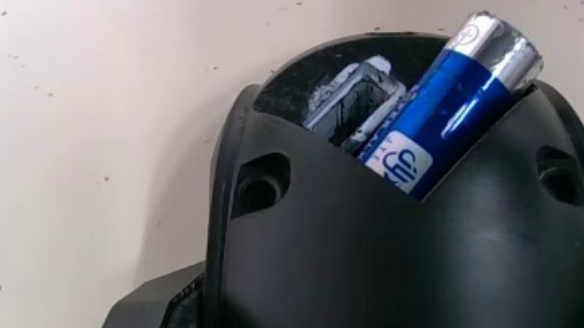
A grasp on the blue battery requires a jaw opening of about 1.2 centimetres.
